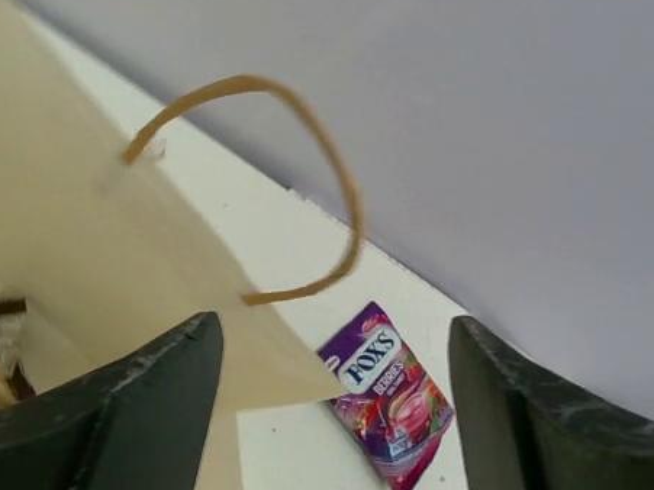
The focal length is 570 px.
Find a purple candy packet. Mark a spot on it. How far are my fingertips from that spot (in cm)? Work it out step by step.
Where the fingertips would meet: at (332, 327), depth ~ 14.9 cm
Purple candy packet: at (395, 409), depth ~ 58.2 cm
Forward = object depth - fingertip depth = 58.2 - 14.9 = 43.3 cm
Right of the fingertips ~ 4.8 cm
Down from the fingertips ~ 13.2 cm
Distance = sqrt(forward**2 + right**2 + down**2) = sqrt(43.3**2 + 4.8**2 + 13.2**2) = 45.5 cm
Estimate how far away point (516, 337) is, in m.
0.80
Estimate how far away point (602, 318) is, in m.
0.71
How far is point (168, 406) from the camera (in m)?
0.11
